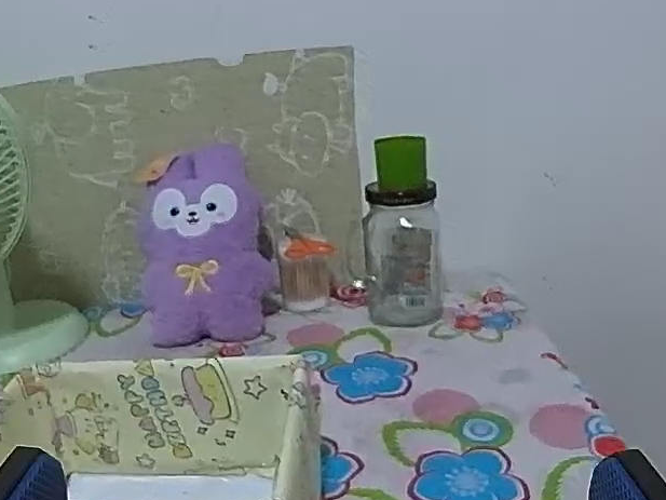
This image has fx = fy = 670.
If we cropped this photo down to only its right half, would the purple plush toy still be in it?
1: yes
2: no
2
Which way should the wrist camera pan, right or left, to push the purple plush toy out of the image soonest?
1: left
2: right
2
